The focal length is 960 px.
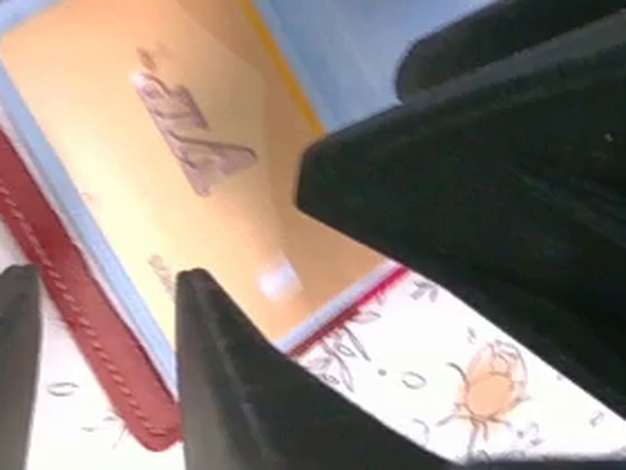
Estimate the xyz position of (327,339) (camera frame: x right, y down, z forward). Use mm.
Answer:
(2, 24, 229)

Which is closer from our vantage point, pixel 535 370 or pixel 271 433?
pixel 271 433

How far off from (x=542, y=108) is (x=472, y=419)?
12.7cm

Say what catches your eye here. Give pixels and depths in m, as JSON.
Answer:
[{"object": "card", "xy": [155, 146], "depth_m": 0.198}, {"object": "holder", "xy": [32, 168], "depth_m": 0.190}]

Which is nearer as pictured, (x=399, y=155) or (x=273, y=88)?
(x=399, y=155)

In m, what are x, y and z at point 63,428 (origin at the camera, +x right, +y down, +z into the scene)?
(-0.054, 0.042, 0.203)

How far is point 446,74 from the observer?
0.19 metres

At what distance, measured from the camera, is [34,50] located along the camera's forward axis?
186 mm

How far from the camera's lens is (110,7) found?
0.19 m

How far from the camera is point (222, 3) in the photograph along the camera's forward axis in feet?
0.67

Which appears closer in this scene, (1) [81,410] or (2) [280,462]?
(2) [280,462]

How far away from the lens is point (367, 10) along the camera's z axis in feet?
0.71

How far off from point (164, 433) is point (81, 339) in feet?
0.09

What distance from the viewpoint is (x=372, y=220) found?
0.16m

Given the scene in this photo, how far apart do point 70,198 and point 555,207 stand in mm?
96

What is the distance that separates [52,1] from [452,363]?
128 mm

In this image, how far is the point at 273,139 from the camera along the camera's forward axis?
209 millimetres

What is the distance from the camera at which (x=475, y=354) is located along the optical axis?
9.68 inches
